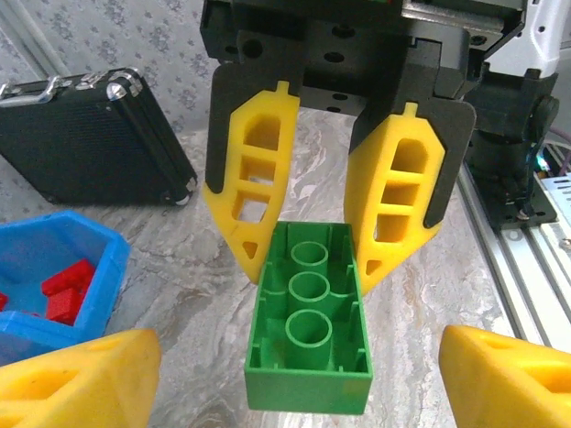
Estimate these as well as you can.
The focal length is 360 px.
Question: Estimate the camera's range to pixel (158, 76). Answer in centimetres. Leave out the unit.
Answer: 74.4

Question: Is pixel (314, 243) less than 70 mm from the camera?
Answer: nope

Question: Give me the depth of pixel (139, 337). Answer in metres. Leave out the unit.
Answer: 0.085

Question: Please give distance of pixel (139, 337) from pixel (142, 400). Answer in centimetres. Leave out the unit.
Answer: 1.5

